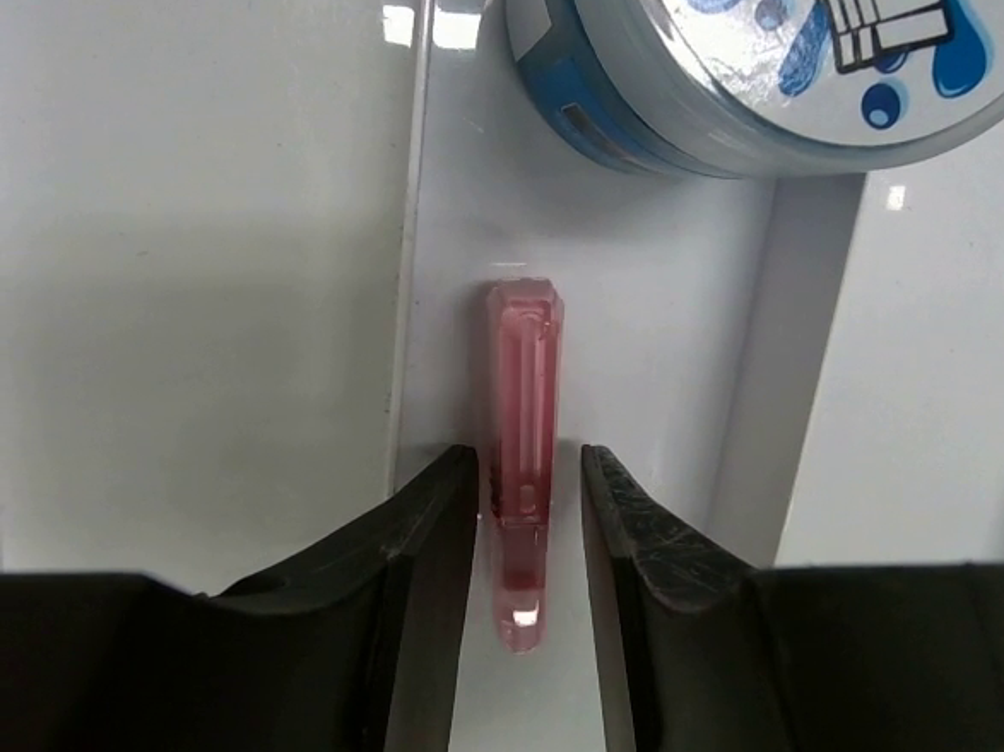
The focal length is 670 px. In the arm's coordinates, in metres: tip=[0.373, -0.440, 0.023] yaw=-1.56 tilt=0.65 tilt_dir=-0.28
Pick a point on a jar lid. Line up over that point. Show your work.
Jar lid: pixel (821, 33)
Spot straight below the gripper: (525, 456)
Error right in the picture ≈ 0.020 m
Error up in the picture ≈ 0.072 m
Picture right, in the arm's axes = (cos(yaw), sin(yaw)) = (cos(-1.56), sin(-1.56)) = (0.011, -1.000)
Picture up, in the arm's axes = (-sin(yaw), cos(yaw)) = (1.000, 0.011)
Move = error right × picture right + error up × picture up = 0.020 × (0.011, -1.000) + 0.072 × (1.000, 0.011) = (0.072, -0.019) m
Goal = tip + move = (0.373, -0.440) + (0.072, -0.019) = (0.445, -0.459) m
Distance to move = √(0.072² + (-0.019)²) = 0.074 m
Lined up to begin with (within 0.02 m)? 0.074 ≥ 0.02, so no
